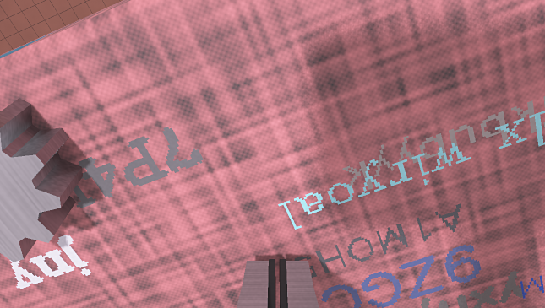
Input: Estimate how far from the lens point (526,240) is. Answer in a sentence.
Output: The camera is separated from point (526,240) by 107 millimeters.
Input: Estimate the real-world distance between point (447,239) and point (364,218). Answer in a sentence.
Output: The actual distance between point (447,239) and point (364,218) is close to 22 millimeters.
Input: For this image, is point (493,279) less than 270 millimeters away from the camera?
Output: yes
